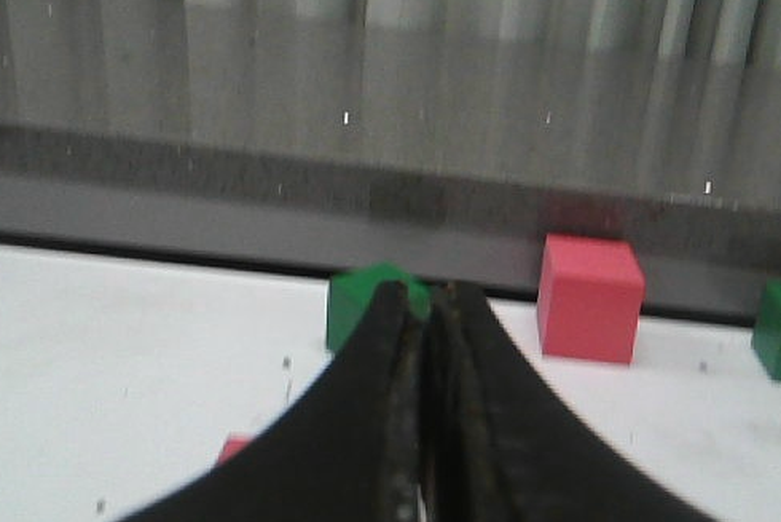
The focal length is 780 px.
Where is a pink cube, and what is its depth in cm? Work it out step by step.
Pixel: (592, 280)
Edge pixels: (584, 357), (597, 240)
Size in pixels = √((597 − 584)² + (357 − 240)²) = 118 px
Physical size ≈ 8.3 cm
Distance = focal length × physical size / size in pixels = 780 × 8.3 / 118 = 54.9 cm
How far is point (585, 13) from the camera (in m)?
1.175
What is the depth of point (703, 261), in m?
0.577
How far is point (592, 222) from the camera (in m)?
0.574
